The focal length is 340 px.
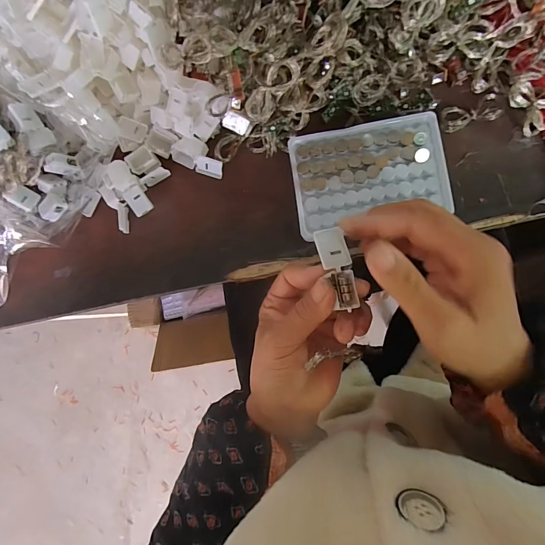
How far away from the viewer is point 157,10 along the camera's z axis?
0.268 metres

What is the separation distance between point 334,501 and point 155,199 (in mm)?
306

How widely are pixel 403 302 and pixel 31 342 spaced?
52.28 inches

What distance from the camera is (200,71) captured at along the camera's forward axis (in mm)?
281

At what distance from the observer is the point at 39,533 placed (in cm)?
108.8

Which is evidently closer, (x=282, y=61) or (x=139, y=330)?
(x=282, y=61)

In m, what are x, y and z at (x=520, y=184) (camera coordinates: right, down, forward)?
(0.222, -0.079, 0.302)

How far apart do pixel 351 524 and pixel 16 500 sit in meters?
1.430

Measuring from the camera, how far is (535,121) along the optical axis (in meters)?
0.295

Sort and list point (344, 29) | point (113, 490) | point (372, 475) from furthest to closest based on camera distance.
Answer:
1. point (113, 490)
2. point (344, 29)
3. point (372, 475)

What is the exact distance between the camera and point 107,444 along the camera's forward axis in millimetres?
1043

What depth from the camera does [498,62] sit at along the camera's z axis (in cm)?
30.0

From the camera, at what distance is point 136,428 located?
1041mm

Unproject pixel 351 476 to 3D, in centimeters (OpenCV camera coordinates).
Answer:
(4.9, 12.8, 21.1)

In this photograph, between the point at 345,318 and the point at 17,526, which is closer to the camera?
the point at 345,318

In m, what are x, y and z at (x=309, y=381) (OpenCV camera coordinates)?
(0.027, 0.079, 0.243)

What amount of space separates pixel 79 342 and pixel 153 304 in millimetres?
432

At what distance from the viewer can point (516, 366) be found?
7.56 inches

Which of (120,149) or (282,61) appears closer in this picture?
(282,61)

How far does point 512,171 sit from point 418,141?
0.311ft

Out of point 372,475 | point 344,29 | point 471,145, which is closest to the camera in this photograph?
point 372,475

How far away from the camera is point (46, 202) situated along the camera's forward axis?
344 millimetres

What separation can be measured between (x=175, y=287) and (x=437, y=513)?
0.275 meters
